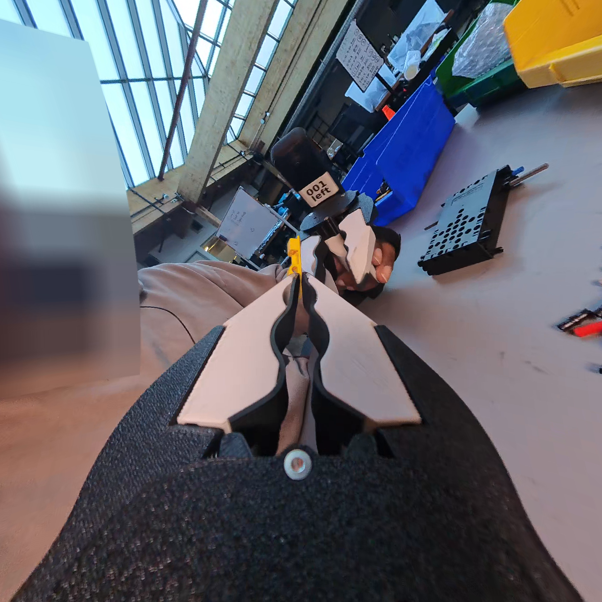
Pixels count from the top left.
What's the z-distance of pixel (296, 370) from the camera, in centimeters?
Maybe 38.3 cm.
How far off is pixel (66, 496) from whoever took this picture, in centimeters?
Looks like 20.0 cm.
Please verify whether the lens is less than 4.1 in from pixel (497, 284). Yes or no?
No.
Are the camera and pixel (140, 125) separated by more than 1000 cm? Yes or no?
No.
